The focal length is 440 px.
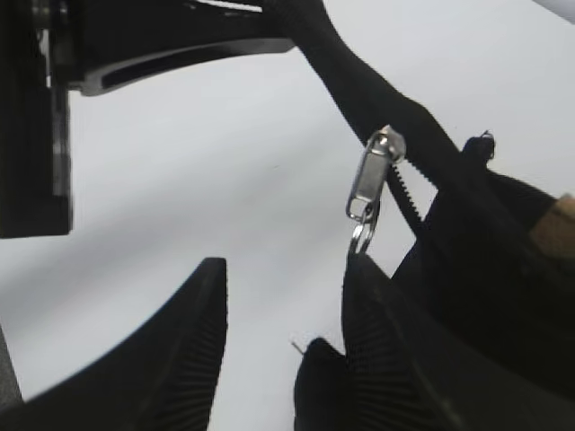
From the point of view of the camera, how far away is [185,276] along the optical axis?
36.2 centimetres

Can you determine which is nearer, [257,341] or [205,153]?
[257,341]

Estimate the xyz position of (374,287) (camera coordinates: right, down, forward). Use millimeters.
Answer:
(19, 20, 97)

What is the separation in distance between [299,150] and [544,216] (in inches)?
10.30

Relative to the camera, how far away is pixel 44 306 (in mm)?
370

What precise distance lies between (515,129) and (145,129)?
1.127ft

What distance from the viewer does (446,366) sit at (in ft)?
0.230

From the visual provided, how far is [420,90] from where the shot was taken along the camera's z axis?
413 millimetres

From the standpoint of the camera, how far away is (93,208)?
409mm

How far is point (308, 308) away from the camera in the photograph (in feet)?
1.098

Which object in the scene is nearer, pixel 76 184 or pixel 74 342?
pixel 74 342

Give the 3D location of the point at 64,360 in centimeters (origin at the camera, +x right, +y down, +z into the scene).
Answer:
(-17.5, 12.6, 34.6)

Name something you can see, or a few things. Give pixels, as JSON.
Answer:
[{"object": "zipper", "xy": [373, 175]}]

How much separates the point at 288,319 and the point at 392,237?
0.339 ft

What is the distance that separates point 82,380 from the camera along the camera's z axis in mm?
67

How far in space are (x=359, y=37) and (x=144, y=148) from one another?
0.809 ft

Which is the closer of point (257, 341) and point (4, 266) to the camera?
point (257, 341)

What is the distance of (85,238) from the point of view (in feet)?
1.297
